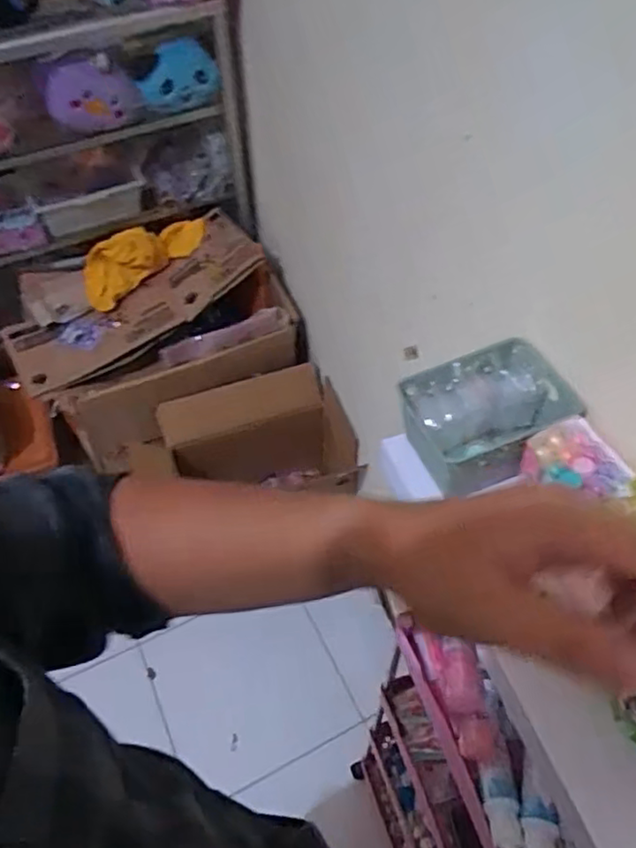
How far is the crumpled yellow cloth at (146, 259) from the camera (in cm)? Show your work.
Opposite edges: (87, 301), (203, 218)
True size: about 34.0 cm
Size in the image = sqrt((203 - 87)^2 + (301 - 218)^2) = 143 px
Focal length: about 650 px
Depth = focal length * true size / size in the image = 650 * 34.0 / 143 = 154.5 cm
